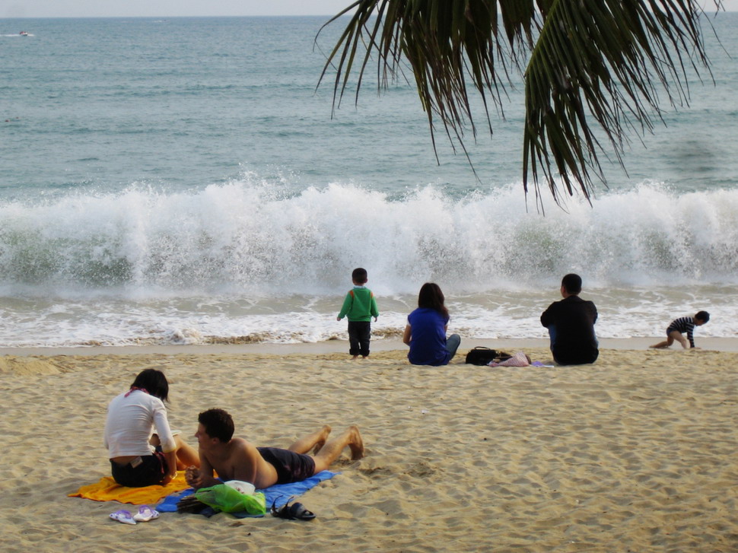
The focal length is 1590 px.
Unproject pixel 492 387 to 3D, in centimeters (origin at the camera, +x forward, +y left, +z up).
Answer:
(1439, -112, -101)

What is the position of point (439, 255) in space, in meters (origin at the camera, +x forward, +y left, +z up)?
(29.92, -1.33, 0.39)

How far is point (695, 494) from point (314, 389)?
6134 mm

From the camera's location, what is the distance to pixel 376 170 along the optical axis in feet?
153

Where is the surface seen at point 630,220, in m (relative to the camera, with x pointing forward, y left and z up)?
(32.19, -5.31, 1.14)

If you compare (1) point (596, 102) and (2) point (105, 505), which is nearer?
(1) point (596, 102)

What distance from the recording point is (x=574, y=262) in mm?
29656

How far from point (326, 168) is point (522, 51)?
140ft

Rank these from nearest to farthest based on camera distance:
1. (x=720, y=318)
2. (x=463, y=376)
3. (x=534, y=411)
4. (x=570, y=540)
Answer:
(x=570, y=540) < (x=534, y=411) < (x=463, y=376) < (x=720, y=318)

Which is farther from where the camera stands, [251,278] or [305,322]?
[251,278]

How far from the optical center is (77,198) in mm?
35812

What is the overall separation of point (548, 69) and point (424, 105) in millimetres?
953

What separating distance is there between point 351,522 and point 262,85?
2794 inches

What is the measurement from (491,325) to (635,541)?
1489 cm

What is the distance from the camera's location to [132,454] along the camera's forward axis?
9.83m

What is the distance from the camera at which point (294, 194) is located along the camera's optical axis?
4084cm

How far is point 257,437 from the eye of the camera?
39.5ft

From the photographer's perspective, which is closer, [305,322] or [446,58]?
[446,58]

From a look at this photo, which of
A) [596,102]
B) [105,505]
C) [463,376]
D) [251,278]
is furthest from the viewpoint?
[251,278]

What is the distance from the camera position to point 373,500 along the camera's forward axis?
953cm

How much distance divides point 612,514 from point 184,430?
4865mm

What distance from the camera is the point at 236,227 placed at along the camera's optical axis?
103ft

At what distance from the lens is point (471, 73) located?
5.67 meters
